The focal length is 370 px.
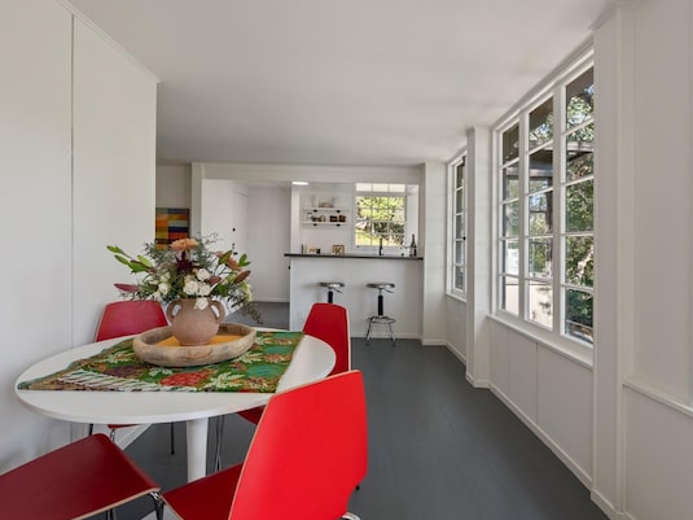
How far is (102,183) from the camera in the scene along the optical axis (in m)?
2.04

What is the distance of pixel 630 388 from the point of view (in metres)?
1.65

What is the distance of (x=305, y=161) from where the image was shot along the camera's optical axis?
4908 millimetres

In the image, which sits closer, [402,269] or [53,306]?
[53,306]

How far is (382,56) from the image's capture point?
2.19m

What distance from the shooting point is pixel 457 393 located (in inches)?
124

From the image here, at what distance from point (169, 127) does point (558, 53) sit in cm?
332

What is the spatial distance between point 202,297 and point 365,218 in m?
5.26

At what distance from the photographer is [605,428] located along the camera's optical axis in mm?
1751

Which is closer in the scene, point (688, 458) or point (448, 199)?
point (688, 458)

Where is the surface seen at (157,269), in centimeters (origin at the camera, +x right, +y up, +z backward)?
(-74, -4, -139)

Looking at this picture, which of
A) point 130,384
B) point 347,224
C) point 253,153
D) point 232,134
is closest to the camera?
point 130,384

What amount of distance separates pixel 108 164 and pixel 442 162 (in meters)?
3.86

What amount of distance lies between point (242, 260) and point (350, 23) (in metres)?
1.32

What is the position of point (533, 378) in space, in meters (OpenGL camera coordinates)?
(1.26, -0.80, -2.53)

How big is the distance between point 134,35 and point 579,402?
316 centimetres

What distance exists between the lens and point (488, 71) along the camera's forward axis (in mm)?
2411

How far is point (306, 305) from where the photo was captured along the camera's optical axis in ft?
16.6

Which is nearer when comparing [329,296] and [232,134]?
[232,134]

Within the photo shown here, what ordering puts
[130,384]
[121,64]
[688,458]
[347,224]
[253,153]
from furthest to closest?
[347,224] > [253,153] > [121,64] > [688,458] > [130,384]

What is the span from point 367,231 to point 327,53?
4.43m

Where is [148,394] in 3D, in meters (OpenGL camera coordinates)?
(-0.60, -0.41, -1.07)

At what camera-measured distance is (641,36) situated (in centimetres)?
166
